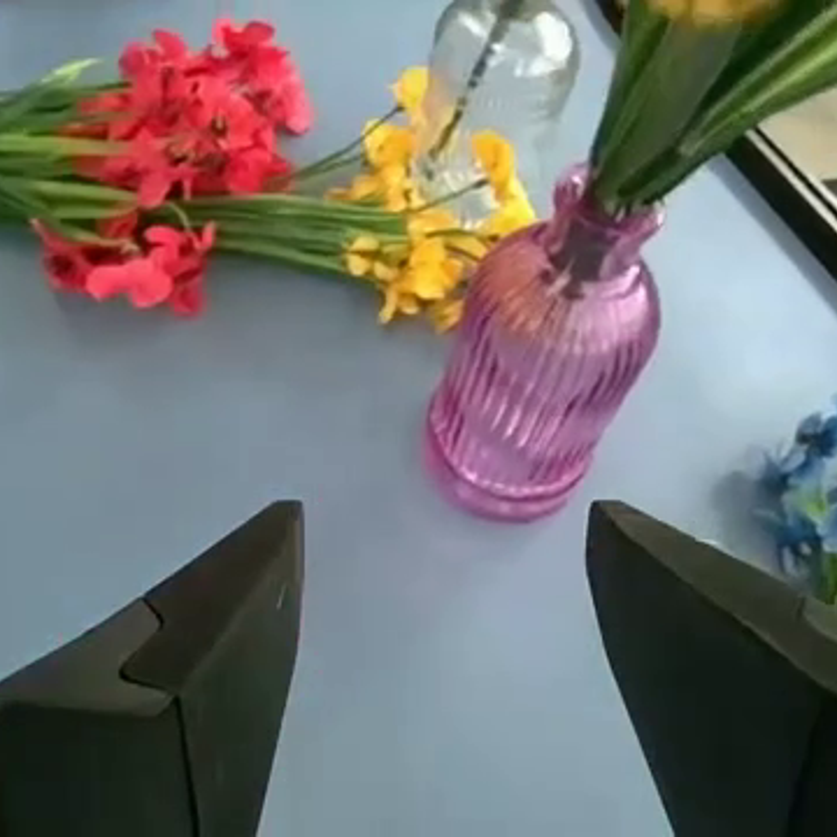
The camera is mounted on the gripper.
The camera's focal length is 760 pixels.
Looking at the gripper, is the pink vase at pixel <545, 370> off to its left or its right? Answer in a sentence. To bring the tool in line with the pink vase at pixel <545, 370>, nudge it right.
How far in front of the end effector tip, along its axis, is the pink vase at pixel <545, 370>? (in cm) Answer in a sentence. To be level with the pink vase at pixel <545, 370>, the gripper must still advance 11.1 centimetres.
